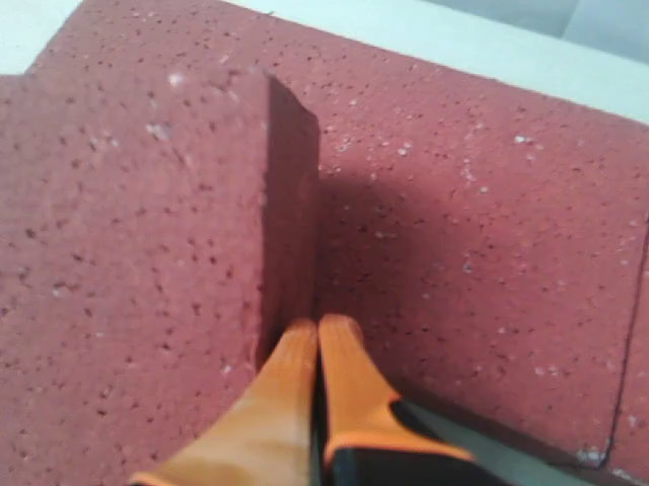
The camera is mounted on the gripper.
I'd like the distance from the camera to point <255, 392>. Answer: About 82 millimeters from the camera.
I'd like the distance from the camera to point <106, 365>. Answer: About 114 millimeters from the camera.
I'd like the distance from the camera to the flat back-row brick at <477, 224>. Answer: About 167 millimeters from the camera.
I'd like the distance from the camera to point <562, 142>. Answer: About 176 millimeters from the camera.
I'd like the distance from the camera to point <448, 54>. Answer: About 256 millimeters from the camera.
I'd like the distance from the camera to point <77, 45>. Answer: About 208 millimeters from the camera.
